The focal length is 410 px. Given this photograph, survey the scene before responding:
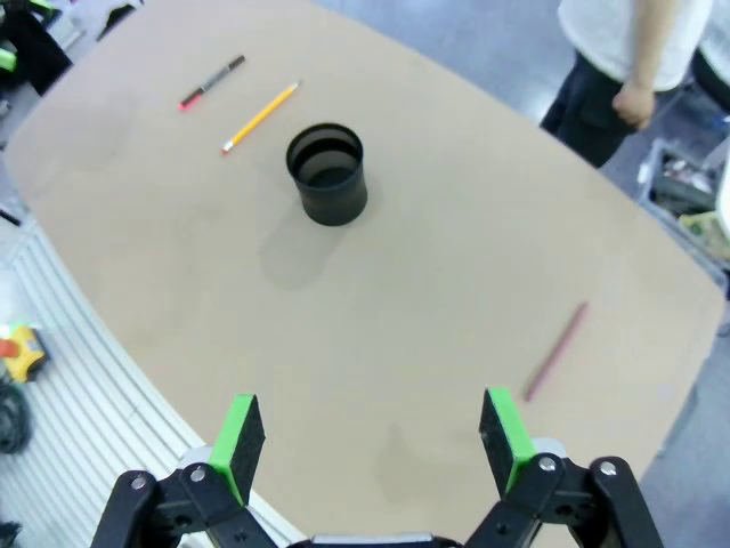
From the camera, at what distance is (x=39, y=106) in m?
0.602

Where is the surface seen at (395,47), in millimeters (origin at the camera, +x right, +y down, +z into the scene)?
(46, -368, 570)

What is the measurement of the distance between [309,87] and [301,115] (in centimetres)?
5.4

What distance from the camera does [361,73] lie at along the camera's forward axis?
55.8 centimetres

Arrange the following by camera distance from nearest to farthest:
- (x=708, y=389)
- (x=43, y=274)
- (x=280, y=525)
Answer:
(x=280, y=525) → (x=43, y=274) → (x=708, y=389)

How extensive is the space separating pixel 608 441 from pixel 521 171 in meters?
0.361

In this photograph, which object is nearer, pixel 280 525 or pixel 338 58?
pixel 280 525

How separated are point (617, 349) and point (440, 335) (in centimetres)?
22.9

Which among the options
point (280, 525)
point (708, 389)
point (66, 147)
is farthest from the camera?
point (708, 389)

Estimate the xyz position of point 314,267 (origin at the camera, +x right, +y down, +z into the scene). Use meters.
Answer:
(-0.061, -0.021, 0.488)

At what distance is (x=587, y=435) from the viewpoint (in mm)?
422

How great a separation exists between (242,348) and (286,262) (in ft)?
0.382

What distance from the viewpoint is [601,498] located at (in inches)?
3.20

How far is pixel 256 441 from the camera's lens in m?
0.131

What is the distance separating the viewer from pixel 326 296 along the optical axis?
18.87 inches

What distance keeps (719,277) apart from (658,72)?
1050 millimetres

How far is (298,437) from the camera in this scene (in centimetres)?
44.1

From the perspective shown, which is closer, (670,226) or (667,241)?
(667,241)

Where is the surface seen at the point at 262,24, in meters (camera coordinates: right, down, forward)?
(-0.177, -0.448, 0.600)

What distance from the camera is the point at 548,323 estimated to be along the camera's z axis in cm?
45.8

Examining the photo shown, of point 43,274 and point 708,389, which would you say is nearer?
point 43,274

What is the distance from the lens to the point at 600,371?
1.442 ft

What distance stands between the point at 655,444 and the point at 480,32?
6.467 feet
